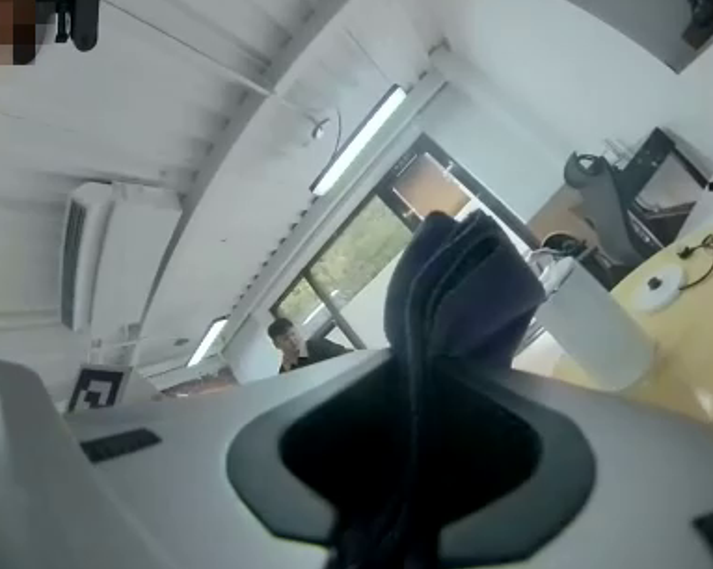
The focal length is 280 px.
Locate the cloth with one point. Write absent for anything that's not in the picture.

(449, 298)

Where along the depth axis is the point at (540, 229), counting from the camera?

about 211.6cm

